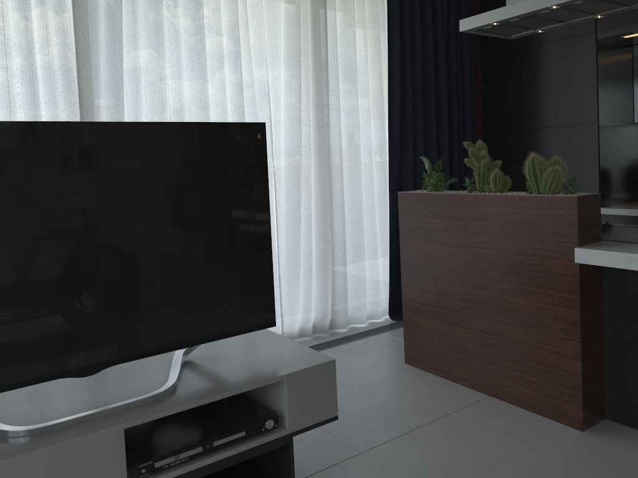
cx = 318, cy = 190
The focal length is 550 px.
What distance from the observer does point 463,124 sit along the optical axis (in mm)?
4387

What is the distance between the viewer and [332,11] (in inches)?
144

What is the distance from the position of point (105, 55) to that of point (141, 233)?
1598mm

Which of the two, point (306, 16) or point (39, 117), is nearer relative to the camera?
point (39, 117)

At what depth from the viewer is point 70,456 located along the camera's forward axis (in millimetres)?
1332

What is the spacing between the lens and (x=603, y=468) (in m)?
1.97

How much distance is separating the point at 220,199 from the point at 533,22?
6.35ft

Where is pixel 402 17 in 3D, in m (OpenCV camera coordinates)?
(0.60, -1.24, 3.97)

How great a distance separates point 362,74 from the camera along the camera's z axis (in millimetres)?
3837

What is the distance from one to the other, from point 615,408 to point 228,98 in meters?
2.50

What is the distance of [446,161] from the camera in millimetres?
4185

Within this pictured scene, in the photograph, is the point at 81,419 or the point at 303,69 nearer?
the point at 81,419

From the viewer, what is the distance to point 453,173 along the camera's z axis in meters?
4.27

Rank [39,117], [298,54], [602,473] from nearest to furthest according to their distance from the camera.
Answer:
[602,473]
[39,117]
[298,54]

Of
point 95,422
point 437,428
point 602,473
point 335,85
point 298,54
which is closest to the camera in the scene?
point 95,422

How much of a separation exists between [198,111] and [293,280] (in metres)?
1.21

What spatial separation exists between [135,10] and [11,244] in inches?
72.6

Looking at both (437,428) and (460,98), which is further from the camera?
(460,98)

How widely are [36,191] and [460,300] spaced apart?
2.00 m

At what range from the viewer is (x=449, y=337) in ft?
9.18

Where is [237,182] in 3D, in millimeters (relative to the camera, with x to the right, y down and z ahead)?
(-269, -24, 1807)

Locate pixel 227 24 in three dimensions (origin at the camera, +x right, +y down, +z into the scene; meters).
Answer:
(-0.54, -0.98, 3.24)

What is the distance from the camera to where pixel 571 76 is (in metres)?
3.76
